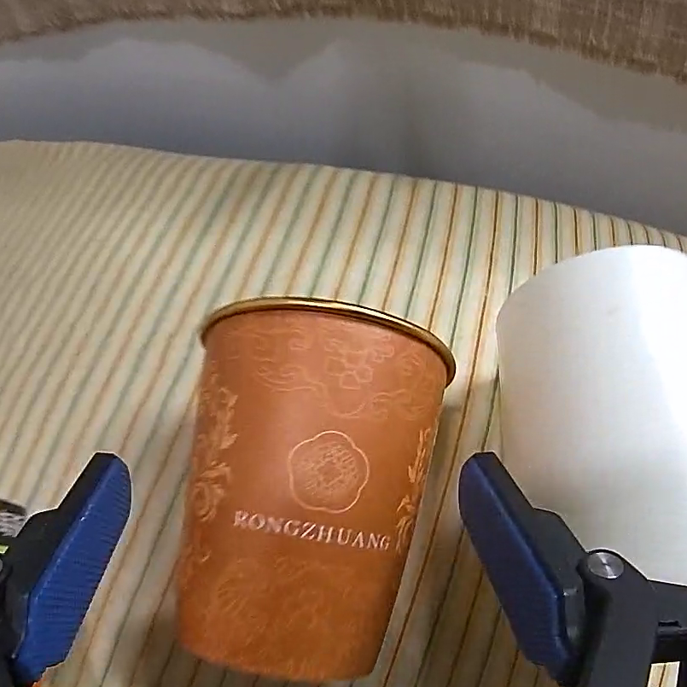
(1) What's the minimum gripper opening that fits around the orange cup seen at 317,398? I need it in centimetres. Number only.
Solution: 5.4
